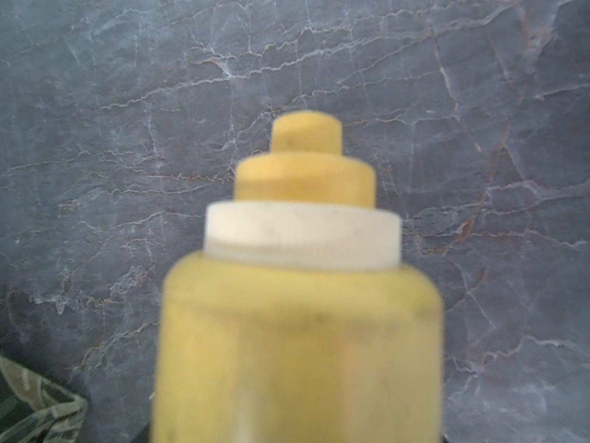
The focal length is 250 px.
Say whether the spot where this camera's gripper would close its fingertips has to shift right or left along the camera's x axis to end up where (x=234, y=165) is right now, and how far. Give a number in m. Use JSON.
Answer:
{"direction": "left", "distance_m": 0.028}

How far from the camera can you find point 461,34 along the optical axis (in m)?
0.107

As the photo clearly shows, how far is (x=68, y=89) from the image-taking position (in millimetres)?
127

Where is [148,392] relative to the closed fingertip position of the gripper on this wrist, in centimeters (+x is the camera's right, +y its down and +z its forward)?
(-6.8, 2.6, 2.0)

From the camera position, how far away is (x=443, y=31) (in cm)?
10.8

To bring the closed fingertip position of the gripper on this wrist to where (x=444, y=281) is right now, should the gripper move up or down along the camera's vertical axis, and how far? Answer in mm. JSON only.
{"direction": "up", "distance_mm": 25}

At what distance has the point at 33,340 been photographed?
0.406ft

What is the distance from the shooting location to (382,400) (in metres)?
0.061

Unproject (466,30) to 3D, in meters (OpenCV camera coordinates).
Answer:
(0.075, -0.078, 0.107)

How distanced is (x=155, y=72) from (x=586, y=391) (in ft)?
0.738

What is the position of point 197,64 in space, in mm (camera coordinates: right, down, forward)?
(-48, -72, 119)

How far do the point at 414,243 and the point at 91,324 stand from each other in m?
0.155

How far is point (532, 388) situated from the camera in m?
0.100

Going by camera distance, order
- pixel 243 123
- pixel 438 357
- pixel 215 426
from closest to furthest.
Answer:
1. pixel 215 426
2. pixel 438 357
3. pixel 243 123

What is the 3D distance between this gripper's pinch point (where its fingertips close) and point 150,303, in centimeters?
7.3

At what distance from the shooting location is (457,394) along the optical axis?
0.102 meters

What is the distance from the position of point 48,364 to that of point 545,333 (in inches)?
8.78

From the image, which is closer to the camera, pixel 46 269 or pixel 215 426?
pixel 215 426

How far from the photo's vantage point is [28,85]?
129mm

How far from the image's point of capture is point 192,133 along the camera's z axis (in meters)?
0.119

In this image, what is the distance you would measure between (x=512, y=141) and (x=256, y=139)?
110mm

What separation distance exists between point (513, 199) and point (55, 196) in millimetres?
214

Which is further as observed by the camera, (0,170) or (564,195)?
(0,170)

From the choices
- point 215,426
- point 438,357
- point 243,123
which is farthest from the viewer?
point 243,123

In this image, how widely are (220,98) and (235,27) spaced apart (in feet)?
0.110

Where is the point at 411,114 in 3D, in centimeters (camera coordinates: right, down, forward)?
(5.1, -4.4, 10.8)
